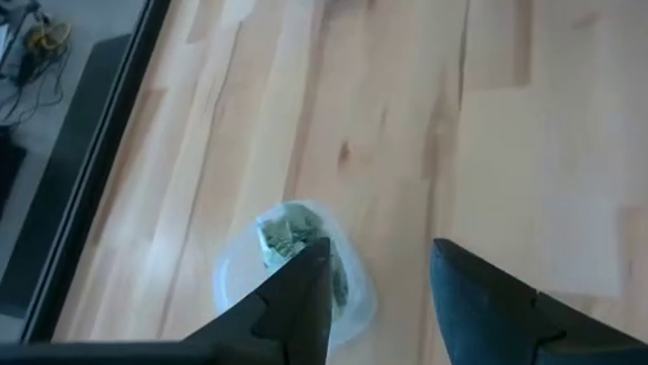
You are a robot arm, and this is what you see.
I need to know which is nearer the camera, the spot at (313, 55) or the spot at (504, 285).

The spot at (504, 285)

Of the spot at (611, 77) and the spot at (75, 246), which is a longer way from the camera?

The spot at (75, 246)

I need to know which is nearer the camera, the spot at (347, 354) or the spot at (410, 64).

The spot at (347, 354)

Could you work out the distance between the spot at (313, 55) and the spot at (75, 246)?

0.296 m

